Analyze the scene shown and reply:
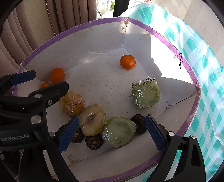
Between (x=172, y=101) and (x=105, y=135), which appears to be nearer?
(x=105, y=135)

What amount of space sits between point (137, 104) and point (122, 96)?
0.041 metres

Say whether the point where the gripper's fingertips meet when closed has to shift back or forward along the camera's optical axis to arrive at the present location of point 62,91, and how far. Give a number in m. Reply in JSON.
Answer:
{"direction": "back", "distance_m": 0.038}

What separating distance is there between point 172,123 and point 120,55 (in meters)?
0.234

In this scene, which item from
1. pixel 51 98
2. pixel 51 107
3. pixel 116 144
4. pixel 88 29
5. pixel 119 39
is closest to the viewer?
pixel 51 98

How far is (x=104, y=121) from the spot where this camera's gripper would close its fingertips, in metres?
0.035

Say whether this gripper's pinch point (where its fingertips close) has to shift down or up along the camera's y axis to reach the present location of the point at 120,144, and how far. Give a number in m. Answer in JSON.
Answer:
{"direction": "down", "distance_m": 0.057}

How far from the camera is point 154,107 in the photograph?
0.545 feet

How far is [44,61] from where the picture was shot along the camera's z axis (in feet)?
0.507

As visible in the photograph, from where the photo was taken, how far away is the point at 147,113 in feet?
0.632

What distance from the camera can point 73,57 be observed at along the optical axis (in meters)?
0.210

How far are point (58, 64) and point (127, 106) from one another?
21.5 cm

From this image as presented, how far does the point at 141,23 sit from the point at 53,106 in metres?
0.311

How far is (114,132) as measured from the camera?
0.144 meters

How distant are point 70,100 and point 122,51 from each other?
0.718ft

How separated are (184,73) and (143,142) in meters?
0.158

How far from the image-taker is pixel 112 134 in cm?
14.3

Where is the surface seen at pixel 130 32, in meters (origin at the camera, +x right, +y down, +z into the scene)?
(0.050, -0.173, 0.199)

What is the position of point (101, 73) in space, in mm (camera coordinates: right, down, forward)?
(-30, -51, 228)

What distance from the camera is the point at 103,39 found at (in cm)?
20.7

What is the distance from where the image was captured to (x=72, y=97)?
16.9 cm

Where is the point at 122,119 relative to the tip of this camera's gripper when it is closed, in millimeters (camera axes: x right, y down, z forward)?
(17, 12, 21)

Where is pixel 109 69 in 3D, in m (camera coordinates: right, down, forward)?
(-0.008, -0.066, 0.234)

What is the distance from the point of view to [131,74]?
0.754ft

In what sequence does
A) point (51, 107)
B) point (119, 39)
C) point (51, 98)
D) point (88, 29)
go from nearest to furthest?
point (51, 98) < point (88, 29) < point (51, 107) < point (119, 39)

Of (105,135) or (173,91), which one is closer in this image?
(105,135)

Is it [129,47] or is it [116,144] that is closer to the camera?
[116,144]
